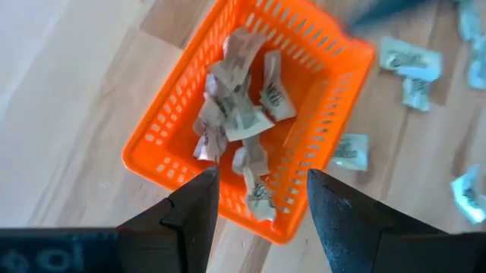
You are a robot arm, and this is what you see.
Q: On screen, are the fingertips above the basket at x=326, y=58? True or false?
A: False
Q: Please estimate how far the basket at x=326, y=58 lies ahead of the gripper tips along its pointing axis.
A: 0.115 metres
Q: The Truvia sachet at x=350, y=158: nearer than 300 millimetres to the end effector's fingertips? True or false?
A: True
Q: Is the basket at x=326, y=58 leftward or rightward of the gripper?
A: Right
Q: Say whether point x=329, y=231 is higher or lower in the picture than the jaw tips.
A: Lower
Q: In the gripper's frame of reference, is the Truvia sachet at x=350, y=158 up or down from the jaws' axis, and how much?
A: Down: 0.040 metres
